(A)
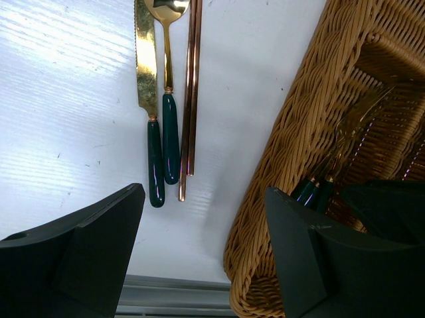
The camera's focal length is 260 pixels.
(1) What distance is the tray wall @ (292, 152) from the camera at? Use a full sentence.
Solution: The estimated depth of the tray wall @ (292, 152) from the camera is 20.9 cm.
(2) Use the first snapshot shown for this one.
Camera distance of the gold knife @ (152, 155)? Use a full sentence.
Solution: The gold knife @ (152, 155) appears at a camera distance of 23.0 cm.
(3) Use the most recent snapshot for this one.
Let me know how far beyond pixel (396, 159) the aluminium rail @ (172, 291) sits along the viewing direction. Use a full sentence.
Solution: The difference in camera distance, the aluminium rail @ (172, 291) minus pixel (396, 159), is 4.2 cm.
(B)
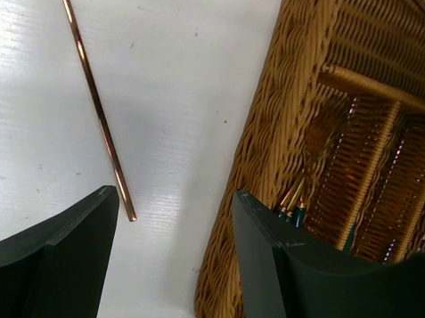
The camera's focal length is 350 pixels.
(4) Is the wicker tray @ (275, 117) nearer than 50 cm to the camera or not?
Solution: Yes.
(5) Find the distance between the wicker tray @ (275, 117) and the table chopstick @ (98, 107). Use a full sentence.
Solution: A string stretched from the wicker tray @ (275, 117) to the table chopstick @ (98, 107) would measure 13.0 cm.
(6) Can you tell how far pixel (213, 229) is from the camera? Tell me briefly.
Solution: The distance between the lens and pixel (213, 229) is 32.5 cm.
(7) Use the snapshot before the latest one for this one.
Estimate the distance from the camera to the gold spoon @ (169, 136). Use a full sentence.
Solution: The range from the camera to the gold spoon @ (169, 136) is 22.8 cm.
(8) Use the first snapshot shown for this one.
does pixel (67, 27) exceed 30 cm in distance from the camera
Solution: No.
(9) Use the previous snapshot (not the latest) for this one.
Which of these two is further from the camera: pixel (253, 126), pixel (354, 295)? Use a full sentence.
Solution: Of pixel (253, 126) and pixel (354, 295), the one sitting further away is pixel (253, 126).
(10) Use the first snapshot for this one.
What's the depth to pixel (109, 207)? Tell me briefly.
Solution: Along the camera's viewing axis, pixel (109, 207) is 10.4 cm out.
